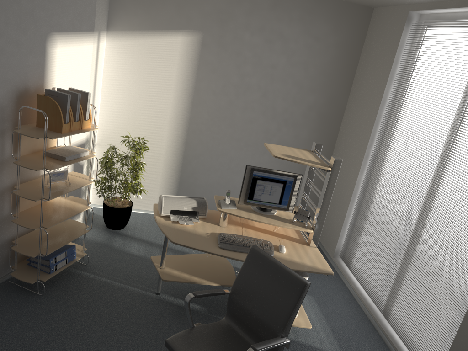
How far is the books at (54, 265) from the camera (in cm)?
365.2
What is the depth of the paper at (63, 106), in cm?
320.4
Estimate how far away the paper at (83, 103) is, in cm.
343.0
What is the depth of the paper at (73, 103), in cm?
331.8
